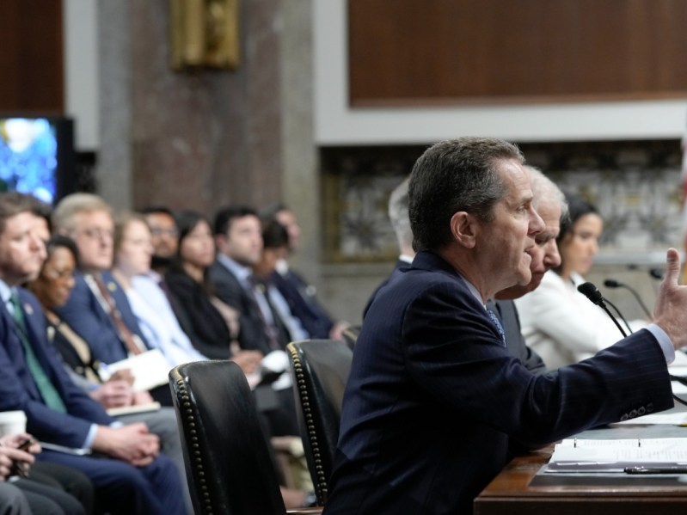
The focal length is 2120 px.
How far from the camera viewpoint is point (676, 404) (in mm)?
6023

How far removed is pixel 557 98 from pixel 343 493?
12.6 m

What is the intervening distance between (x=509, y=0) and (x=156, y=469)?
29.3ft

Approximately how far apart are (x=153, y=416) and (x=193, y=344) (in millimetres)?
2747

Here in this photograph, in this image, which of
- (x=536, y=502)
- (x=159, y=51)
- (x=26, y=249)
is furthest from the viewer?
(x=159, y=51)

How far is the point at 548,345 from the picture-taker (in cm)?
796

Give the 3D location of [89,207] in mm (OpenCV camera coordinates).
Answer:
(-1229, -242, 10277)

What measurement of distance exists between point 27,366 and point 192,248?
475cm

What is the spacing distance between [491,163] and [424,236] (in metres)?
0.20

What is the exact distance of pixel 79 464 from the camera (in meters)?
7.51

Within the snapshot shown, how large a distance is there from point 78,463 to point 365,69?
926 centimetres

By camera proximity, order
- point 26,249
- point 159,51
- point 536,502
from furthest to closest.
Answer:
point 159,51 → point 26,249 → point 536,502

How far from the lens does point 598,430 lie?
5.05 metres

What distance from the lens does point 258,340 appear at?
12.5 m

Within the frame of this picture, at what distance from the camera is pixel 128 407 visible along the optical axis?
8.63 metres

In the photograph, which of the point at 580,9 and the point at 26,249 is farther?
the point at 580,9

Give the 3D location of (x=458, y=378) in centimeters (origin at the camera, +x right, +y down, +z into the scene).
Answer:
(20, 21, 367)

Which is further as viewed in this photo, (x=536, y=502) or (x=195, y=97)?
(x=195, y=97)

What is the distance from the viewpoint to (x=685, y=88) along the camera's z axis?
1605cm

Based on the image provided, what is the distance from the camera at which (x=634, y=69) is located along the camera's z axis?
16076 millimetres

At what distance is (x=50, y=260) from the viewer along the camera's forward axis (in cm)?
876

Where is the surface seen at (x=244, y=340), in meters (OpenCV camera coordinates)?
(-0.58, 0.48, 12.37)

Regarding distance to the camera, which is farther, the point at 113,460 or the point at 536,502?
the point at 113,460
